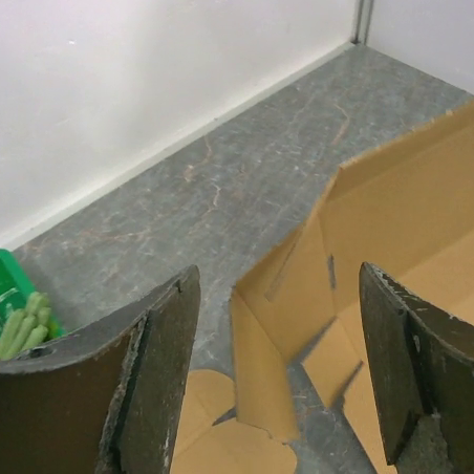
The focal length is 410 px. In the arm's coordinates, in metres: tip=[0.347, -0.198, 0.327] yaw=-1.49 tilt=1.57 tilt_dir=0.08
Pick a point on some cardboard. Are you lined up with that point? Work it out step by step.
Cardboard: at (230, 447)
Spot straight below the gripper: (292, 456)
Gap right in the picture ≈ -0.060 m
Gap up in the picture ≈ 0.008 m
Picture right, in the arm's axes = (cos(yaw), sin(yaw)) = (cos(-1.49), sin(-1.49)) = (0.081, -0.997)
Picture up, in the arm's axes = (-sin(yaw), cos(yaw)) = (0.997, 0.081)
Move = gap right · picture right + gap up · picture up = -0.060 · (0.081, -0.997) + 0.008 · (0.997, 0.081) = (0.003, 0.060) m
Target = tip + move = (0.347, -0.198) + (0.003, 0.060) = (0.350, -0.138) m
Length of the move = √(0.003² + 0.060²) = 0.060 m
Lined up (within 0.02 m)? 0.060 ≥ 0.02, so no
